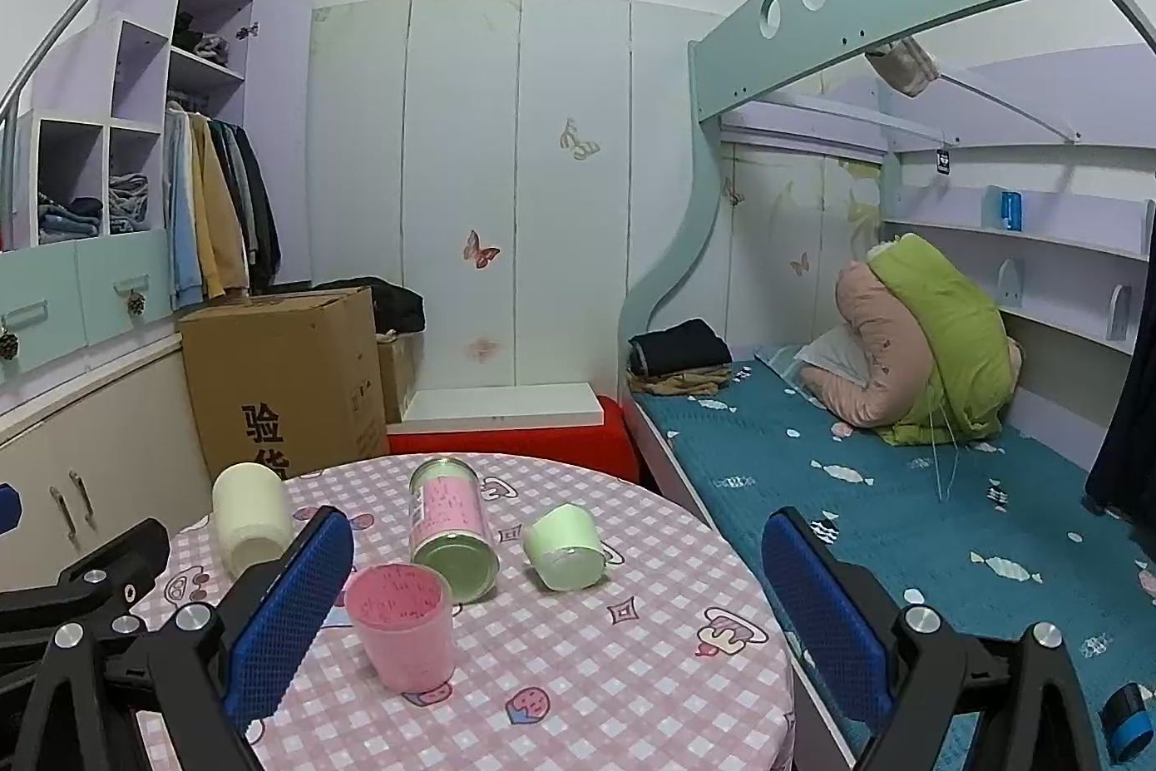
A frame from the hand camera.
The small green cup seen at (x=565, y=547) width? Tell me briefly. -> Somewhere near 57 millimetres.
Which is the far one, the pink-labelled can seen at (x=451, y=531) or the table seen at (x=555, y=759)? Tell me briefly. -> The pink-labelled can lies farther out.
What's the z-distance of the pink cup seen at (x=402, y=626) from the camera? Tell me briefly. -> Its depth is about 261 millimetres.
What depth would a depth sensor at the camera report for the cream cup seen at (x=249, y=518)? Tell me briefly. -> Depth: 357 millimetres.
